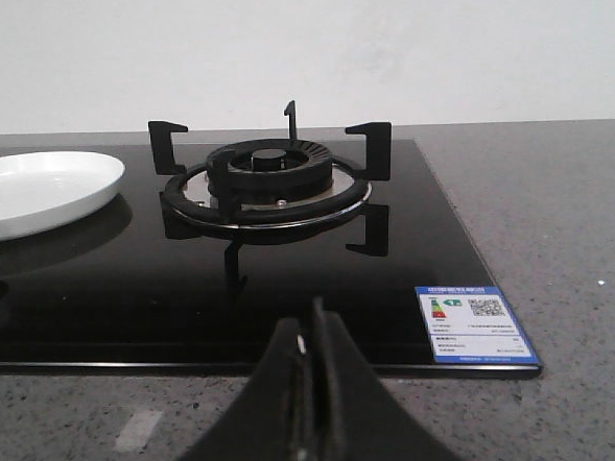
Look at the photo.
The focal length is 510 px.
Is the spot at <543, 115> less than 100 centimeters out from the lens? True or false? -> True
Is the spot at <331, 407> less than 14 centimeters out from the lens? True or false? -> True
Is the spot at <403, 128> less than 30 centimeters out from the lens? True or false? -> False
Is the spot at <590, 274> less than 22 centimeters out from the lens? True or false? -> False
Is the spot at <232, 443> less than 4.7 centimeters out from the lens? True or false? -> False
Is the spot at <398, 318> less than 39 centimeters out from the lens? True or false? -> True
